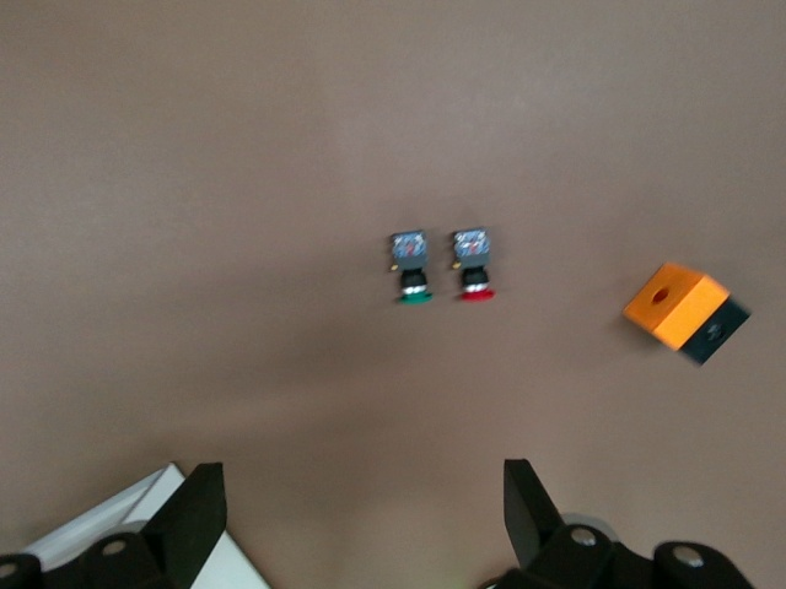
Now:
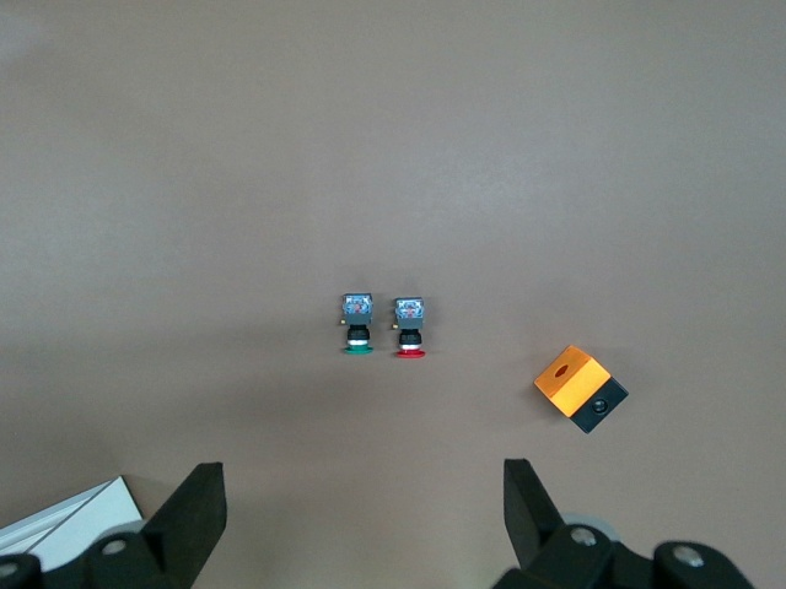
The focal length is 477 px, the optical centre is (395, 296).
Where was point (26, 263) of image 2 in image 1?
[22, 244]
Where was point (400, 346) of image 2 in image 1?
[465, 288]
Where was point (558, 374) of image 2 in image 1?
[656, 300]
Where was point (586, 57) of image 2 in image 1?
out of view
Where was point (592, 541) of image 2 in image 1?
on the gripper
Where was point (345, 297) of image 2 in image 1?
[393, 238]
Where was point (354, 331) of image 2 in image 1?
[408, 277]
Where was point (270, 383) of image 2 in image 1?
[319, 346]
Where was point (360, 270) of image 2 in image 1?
[406, 204]
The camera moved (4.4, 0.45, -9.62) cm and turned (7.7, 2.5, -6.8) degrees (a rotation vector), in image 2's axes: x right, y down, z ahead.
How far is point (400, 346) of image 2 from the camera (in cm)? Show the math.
Same point in image 1: (465, 288)
Lens distortion: small
Corrected for the turn = (465, 288) rotated by (-7.7, -2.5, 6.8) degrees = (441, 359)
Disparity in x = 441 - 400 = 41 px
Pixels from centre = 441 - 395 = 46 px
Depth = (focal length * move right - pixels from centre * move ahead) / disparity = (477 * 4.4 - 46 * (-9.62)) / 41 = (2098.8 - (-442.52)) / 41 = 2541.32 / 41 = 62.0 cm
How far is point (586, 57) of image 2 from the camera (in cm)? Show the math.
Same point in image 1: out of view, so can't triangulate
Estimated depth: about 59.0 cm
